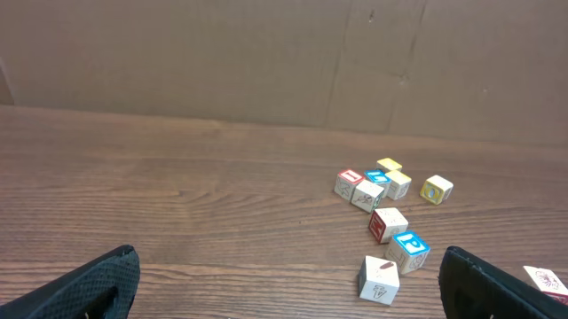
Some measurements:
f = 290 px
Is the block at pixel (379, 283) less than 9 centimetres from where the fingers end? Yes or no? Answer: No.
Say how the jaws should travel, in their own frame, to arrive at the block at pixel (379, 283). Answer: Right: 8.7 centimetres, down: 14.6 centimetres, forward: 11.6 centimetres.
